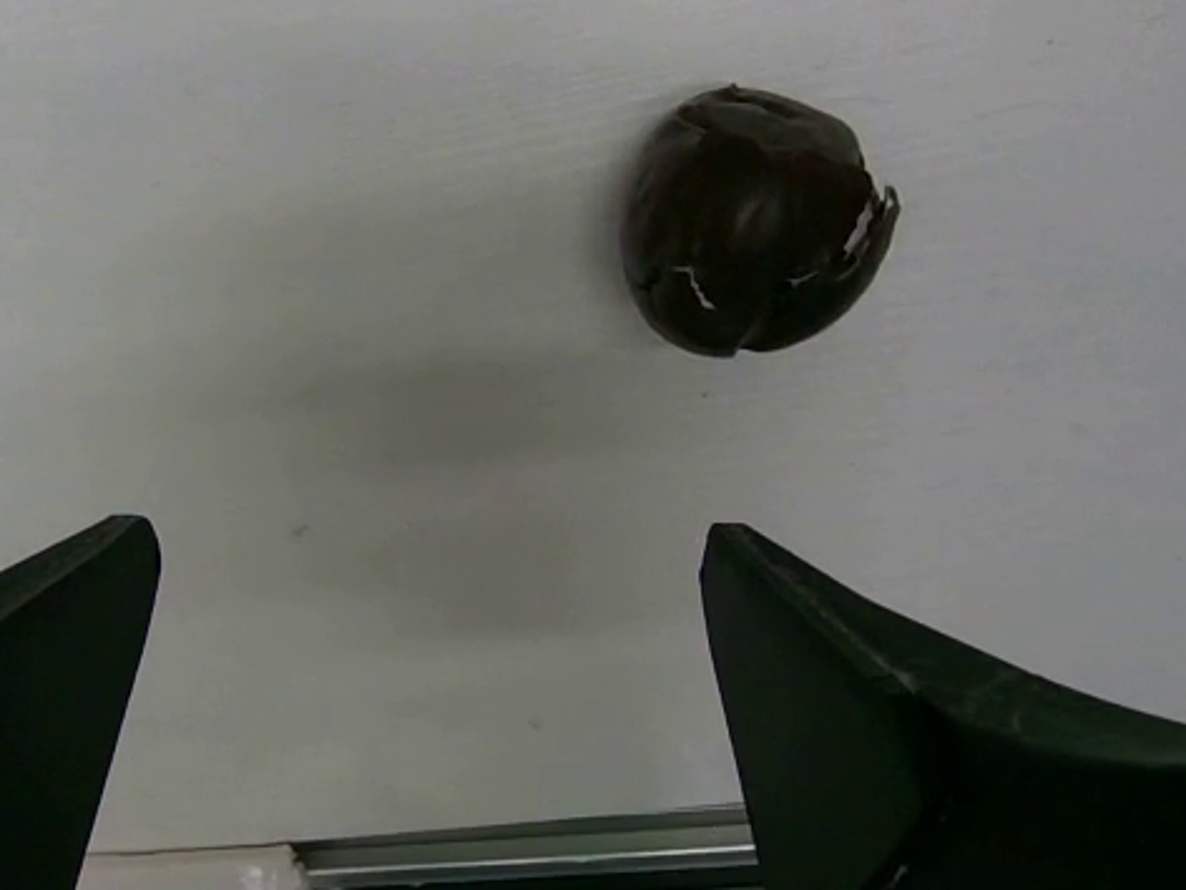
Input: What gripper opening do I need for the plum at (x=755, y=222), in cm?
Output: About 5.6 centimeters.
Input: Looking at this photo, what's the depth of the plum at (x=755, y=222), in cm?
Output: About 19.9 centimeters.
